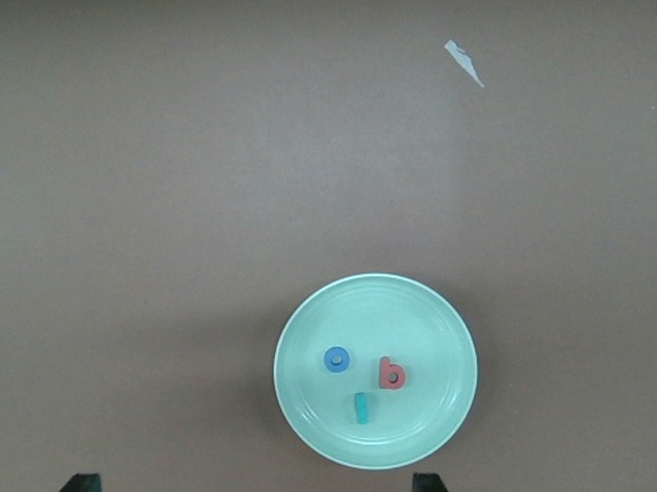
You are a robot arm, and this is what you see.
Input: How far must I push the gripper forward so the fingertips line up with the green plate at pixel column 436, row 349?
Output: 35.5 centimetres
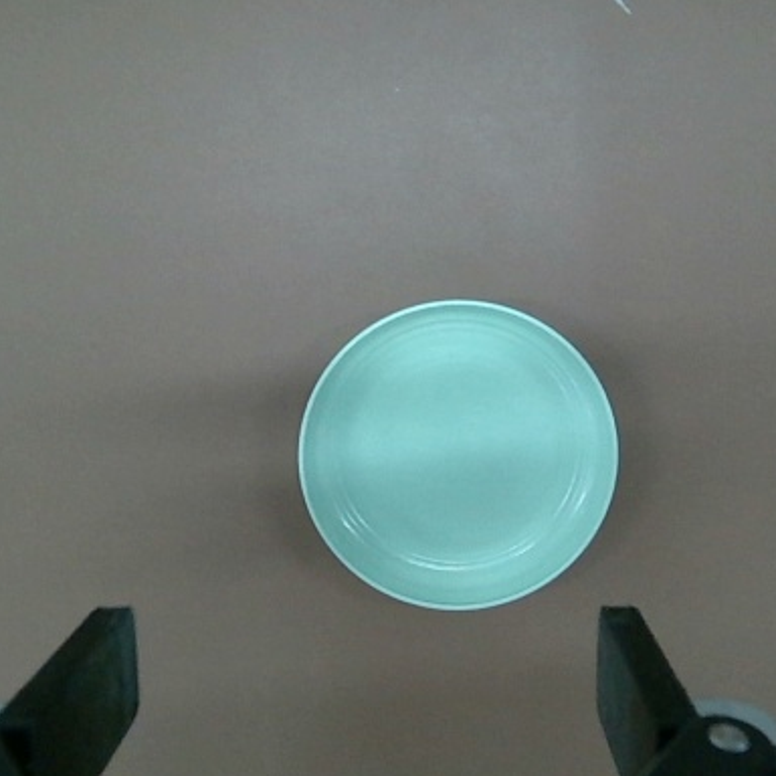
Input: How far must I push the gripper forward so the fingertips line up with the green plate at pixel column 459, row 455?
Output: 33.5 centimetres
